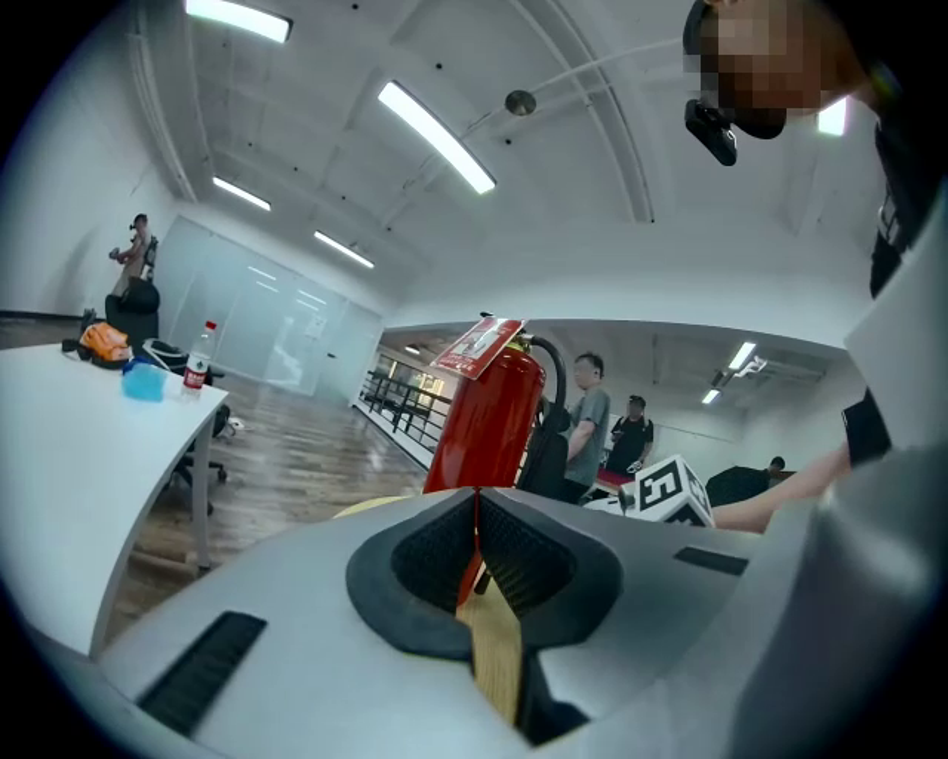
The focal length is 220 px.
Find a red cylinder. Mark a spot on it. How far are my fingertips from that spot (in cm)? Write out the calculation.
Where the fingertips would meet: pixel (490, 482), depth ≈ 11.0 cm
Red cylinder: pixel (485, 433), depth ≈ 29.6 cm
Ahead = object depth - fingertip depth = 29.6 - 11.0 = 18.6 cm
Right of the fingertips ≈ 0.5 cm
Down from the fingertips ≈ 2.0 cm
Total distance = √(ahead² + right² + down²) = √(18.6² + 0.5² + 2.0²) = 18.7 cm
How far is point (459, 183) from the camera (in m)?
2.473
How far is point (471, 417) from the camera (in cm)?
30.2
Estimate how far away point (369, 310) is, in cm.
482.7
